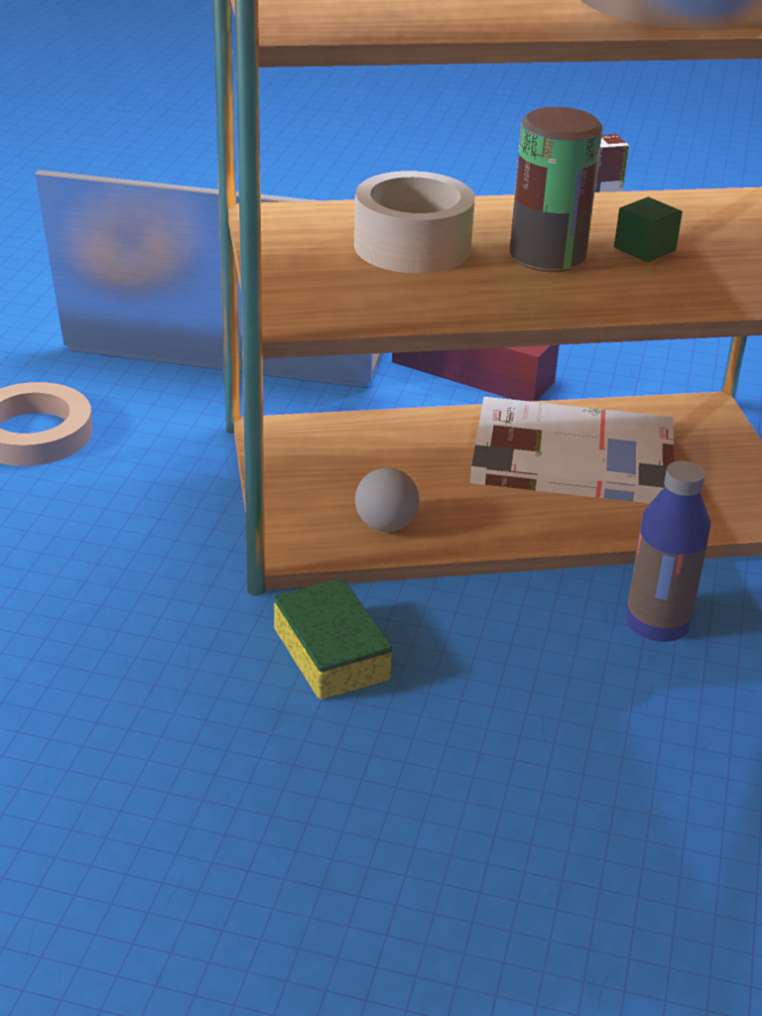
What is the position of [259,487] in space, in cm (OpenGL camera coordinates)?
(-9.8, 1.6, -118.8)

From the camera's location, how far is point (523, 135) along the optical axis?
3.891 feet

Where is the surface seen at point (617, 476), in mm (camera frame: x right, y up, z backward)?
(219, 29, -1361)

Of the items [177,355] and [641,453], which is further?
[177,355]

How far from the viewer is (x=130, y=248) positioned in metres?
1.47

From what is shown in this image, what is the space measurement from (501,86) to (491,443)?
1.09m

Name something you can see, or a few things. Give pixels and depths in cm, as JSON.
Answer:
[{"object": "can", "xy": [555, 188], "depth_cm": 118.8}, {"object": "bottle", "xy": [670, 557], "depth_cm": 117.1}]

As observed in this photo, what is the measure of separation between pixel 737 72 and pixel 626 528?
1.35 metres

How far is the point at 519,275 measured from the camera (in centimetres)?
122.8

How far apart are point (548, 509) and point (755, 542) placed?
0.19 metres

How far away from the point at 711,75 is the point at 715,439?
1143 mm

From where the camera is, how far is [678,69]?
2402 mm

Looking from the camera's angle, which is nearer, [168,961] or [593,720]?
[168,961]

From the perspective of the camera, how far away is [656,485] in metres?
1.35

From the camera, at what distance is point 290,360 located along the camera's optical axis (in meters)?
1.53

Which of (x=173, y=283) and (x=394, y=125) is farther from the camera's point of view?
(x=394, y=125)

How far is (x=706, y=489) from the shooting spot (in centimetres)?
138.2

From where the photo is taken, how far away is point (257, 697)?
115.0 cm
